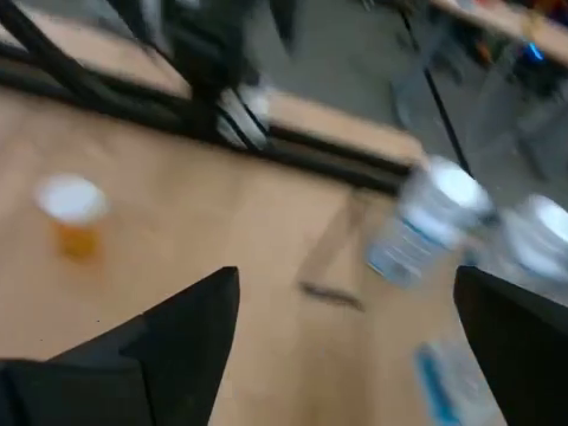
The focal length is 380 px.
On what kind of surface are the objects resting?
A light brown, wood-coloured tabletop
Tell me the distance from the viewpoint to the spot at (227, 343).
9.6 cm
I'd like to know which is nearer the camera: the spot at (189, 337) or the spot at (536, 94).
the spot at (189, 337)
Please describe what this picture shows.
A blurry view from between two dark gripper fingers shows several white-topped containers and a thin dark-edged object on a light brown surface, with a dark bar running across the background.
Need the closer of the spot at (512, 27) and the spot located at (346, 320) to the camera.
the spot located at (346, 320)
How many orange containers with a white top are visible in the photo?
There is one orange container with a white top.
